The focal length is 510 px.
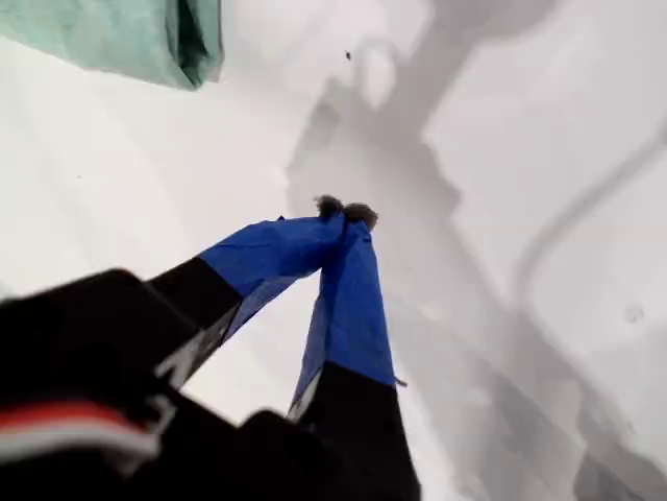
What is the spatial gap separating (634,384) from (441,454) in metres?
0.090

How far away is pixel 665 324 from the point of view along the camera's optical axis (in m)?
0.173

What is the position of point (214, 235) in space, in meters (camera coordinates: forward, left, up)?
(0.272, 0.062, 0.008)

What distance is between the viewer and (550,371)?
19.7 centimetres

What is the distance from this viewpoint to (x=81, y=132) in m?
0.299

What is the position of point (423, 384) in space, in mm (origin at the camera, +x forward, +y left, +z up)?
(229, -42, -60)

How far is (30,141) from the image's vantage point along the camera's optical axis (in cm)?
32.5

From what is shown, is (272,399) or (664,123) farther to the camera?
(272,399)

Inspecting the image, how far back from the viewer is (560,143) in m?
0.173

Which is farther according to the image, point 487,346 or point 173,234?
point 173,234

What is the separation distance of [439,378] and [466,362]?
0.053 feet

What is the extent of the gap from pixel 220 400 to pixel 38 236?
0.575 feet

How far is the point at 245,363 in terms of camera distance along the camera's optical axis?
28.8 cm

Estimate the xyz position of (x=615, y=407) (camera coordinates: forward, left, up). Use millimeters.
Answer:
(189, -104, -57)

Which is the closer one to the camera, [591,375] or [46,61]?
[591,375]

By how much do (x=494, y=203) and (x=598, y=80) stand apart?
0.166ft

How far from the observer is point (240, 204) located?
25.5 cm

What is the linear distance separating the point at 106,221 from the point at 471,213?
22.5 cm

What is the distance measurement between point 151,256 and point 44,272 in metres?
0.119

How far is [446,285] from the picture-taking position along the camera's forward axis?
0.208 meters

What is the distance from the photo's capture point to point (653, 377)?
17.9 centimetres
